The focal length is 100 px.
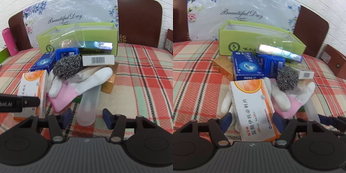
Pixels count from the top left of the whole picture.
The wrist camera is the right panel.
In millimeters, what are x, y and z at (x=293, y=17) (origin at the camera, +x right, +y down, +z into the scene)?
(159, -308, 342)

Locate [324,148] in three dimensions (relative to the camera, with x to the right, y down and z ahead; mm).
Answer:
(44, 40, 44)

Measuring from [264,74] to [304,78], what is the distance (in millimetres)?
103

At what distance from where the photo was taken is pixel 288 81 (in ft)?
0.63

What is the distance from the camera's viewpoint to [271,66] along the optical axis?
8.78 inches

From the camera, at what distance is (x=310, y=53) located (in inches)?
19.19

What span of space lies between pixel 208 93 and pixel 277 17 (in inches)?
15.44

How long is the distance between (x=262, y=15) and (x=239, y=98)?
0.36 metres

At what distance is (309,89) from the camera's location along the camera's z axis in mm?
211

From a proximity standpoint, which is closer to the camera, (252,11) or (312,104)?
(312,104)

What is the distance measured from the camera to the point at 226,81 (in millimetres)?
226

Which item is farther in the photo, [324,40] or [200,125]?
[324,40]

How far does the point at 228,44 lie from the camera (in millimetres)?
264

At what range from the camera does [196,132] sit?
0.06 meters

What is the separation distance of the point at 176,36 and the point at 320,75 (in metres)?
0.70

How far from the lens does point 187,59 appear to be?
0.811ft

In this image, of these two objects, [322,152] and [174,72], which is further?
[174,72]
